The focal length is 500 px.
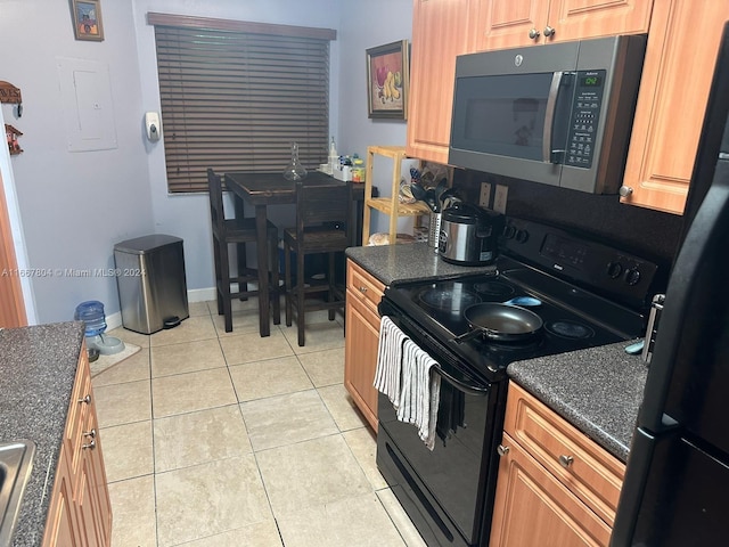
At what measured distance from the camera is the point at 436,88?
6.79ft

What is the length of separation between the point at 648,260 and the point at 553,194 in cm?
50

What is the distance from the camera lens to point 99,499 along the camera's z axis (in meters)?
1.56

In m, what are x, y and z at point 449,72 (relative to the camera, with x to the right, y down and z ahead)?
(0.33, -0.79, 1.97)

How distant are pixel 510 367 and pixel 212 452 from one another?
157 cm

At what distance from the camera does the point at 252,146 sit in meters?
3.95

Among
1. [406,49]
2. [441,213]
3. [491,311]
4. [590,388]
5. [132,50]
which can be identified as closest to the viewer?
[590,388]

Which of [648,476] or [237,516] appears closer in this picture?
[648,476]

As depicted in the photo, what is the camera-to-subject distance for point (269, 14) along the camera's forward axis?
3.69 metres

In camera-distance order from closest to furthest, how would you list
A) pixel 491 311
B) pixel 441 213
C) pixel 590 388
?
pixel 590 388, pixel 491 311, pixel 441 213

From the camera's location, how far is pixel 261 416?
8.50 feet

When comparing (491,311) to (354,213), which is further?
(354,213)

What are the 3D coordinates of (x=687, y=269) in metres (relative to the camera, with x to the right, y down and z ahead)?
(0.42, -0.01, 0.66)

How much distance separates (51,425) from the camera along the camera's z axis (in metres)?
1.09

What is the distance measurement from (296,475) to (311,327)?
155 centimetres

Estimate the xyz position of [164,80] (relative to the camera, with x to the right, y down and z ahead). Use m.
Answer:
(-1.41, -1.37, 3.56)

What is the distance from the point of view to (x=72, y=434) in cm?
120

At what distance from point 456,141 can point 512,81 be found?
356 mm

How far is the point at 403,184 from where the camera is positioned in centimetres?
283

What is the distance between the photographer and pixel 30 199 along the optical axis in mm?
2850

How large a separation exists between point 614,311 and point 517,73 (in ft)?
2.62

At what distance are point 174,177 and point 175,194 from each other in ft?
0.42

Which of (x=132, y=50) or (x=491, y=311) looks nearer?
(x=491, y=311)
